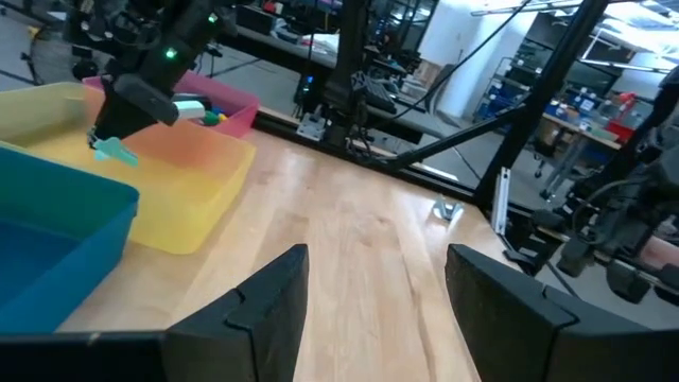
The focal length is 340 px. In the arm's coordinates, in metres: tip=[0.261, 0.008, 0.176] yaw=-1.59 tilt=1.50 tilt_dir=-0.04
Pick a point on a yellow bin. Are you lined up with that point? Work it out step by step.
Yellow bin: at (190, 180)
Spot straight below the gripper: below the picture
Error right in the picture ≈ -0.167 m
Error up in the picture ≈ 0.335 m
Picture right, in the arm's axes = (cos(yaw), sin(yaw)) = (cos(-1.59), sin(-1.59)) = (-0.019, -1.000)
Picture up, in the arm's axes = (-sin(yaw), cos(yaw)) = (1.000, -0.019)
Move = error right × picture right + error up × picture up = -0.167 × (-0.019, -1.000) + 0.335 × (1.000, -0.019) = (0.338, 0.161) m
Target = tip + move = (0.261, 0.008) + (0.338, 0.161) = (0.599, 0.169) m
Length of the move = √(0.338² + 0.161²) = 0.374 m
Lined up (within 0.02 m)? 0.374 ≥ 0.02, so no
